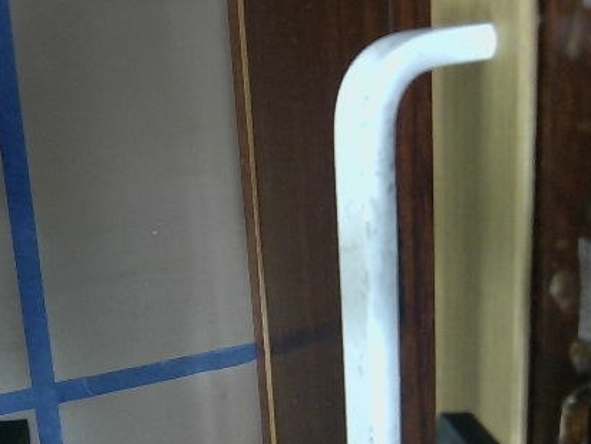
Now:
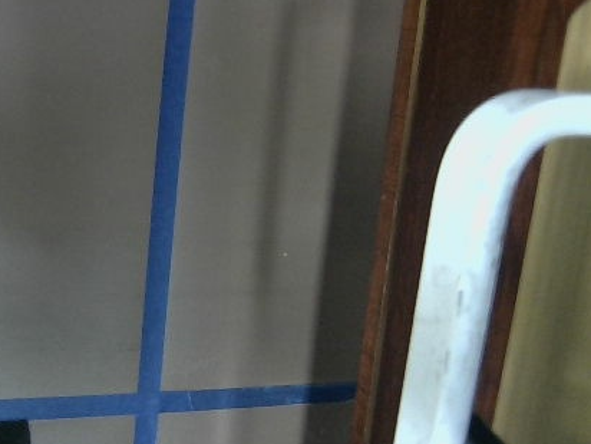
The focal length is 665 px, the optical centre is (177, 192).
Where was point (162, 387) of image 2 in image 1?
[56, 378]
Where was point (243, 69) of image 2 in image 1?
[72, 61]
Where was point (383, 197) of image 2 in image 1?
[242, 162]
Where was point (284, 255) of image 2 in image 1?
[153, 233]
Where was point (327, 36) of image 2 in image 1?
[152, 15]
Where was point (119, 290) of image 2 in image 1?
out of view
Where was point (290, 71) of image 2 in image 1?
[121, 55]
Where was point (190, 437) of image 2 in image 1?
[95, 421]
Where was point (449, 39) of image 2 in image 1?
[259, 1]
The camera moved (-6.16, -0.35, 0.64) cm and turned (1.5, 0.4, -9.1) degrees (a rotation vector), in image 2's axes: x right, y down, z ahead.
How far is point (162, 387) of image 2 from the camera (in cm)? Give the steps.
In image 1: (56, 378)
Lens distortion: small
With the camera's turn undone = (56, 378) rotated by (-1.5, -0.4, 9.1) degrees = (21, 375)
Shift in x = 21 - 162 = -141 px
Pixels from centre = 21 - 177 = -156 px
Depth = (focal length * move right - pixels from centre * move ahead) / shift = (665 * (-6.16) - (-156) * 0.64) / (-141) = (-4096.4 - (-99.84)) / (-141) = -3996.56 / (-141) = 28.3 cm
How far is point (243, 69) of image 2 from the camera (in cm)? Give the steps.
In image 1: (72, 61)
Lens distortion: small
With the camera's turn undone = (72, 61) rotated by (-1.5, -0.4, 9.1) degrees = (88, 64)
Shift in x = 88 - 243 = -155 px
Pixels from centre = 88 - 177 = -89 px
Depth = (focal length * move right - pixels from centre * move ahead) / shift = (665 * (-6.16) - (-89) * 0.64) / (-155) = (-4096.4 - (-56.96)) / (-155) = -4039.44 / (-155) = 26.1 cm
